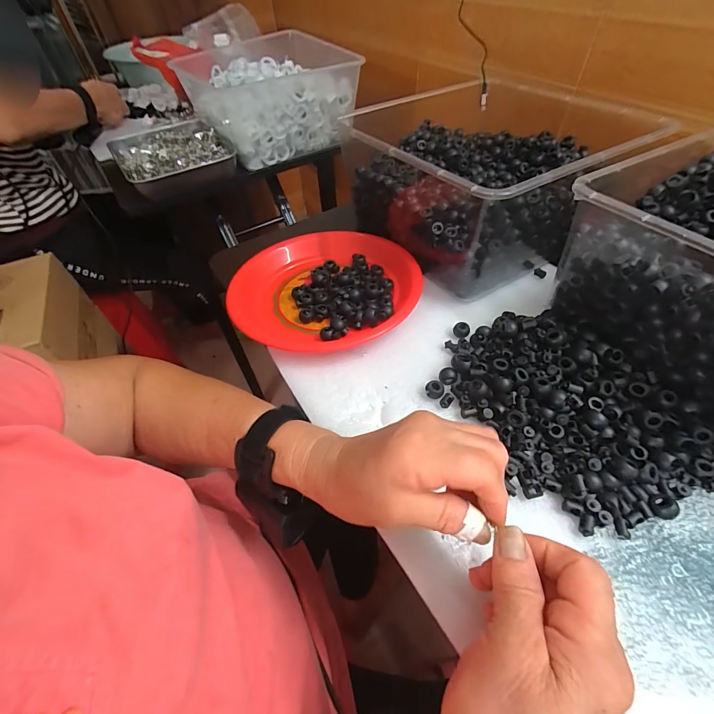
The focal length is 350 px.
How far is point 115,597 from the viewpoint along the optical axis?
0.180m

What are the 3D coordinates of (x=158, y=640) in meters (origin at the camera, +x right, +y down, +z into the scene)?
(-0.104, 0.148, 0.185)

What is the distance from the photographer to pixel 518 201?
390 millimetres

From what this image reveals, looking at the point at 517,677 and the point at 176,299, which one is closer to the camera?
the point at 517,677

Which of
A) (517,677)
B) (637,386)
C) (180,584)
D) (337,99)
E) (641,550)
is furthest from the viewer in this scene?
(337,99)

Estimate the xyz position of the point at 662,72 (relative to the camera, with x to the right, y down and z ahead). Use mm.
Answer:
(487, -453, 562)

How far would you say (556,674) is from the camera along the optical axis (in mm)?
147

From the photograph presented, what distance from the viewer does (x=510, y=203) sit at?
388 millimetres

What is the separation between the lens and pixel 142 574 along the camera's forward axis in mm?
196

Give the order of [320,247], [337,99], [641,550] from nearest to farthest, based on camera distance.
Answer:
[641,550]
[320,247]
[337,99]

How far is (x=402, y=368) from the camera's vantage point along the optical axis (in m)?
0.365

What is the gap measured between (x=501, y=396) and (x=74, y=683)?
0.318 m

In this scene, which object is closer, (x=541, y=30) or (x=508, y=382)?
(x=508, y=382)

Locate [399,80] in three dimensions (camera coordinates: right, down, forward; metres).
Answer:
(0.117, -0.756, 0.963)

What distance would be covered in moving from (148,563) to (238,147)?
0.685 metres

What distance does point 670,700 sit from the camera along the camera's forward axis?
202mm

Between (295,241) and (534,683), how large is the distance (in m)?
0.492

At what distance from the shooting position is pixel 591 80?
645 mm

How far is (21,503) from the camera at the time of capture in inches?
6.76

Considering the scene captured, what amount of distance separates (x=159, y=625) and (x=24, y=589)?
6.8 centimetres

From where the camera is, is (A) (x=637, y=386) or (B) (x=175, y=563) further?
(A) (x=637, y=386)

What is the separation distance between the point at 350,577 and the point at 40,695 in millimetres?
658

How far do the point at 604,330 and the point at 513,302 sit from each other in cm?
10.4
